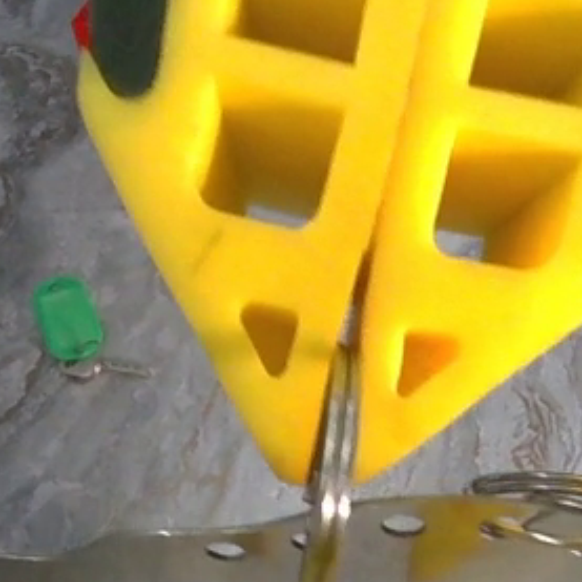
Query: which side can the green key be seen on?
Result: Left
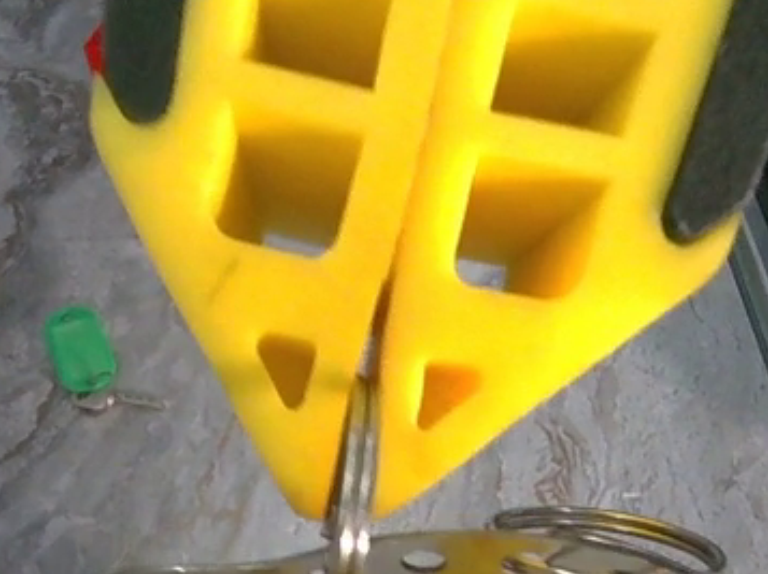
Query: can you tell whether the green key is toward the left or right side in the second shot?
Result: Left
